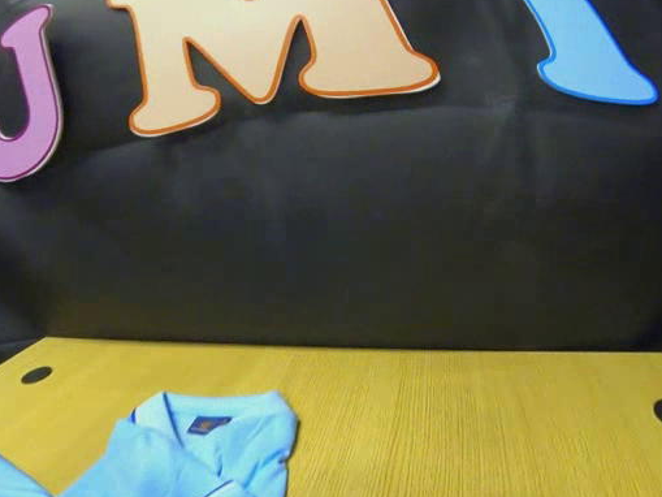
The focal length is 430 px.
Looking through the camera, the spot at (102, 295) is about 56.1 centimeters away.
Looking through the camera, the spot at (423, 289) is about 49.4 centimeters away.
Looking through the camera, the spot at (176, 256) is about 52.7 centimeters away.
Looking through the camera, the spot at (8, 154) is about 49.4 centimeters away.
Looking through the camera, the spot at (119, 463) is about 29.3 centimeters away.
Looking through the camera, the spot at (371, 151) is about 45.8 centimeters away.
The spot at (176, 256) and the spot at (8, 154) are 34.6 centimeters apart.
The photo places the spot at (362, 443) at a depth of 33.9 centimeters.
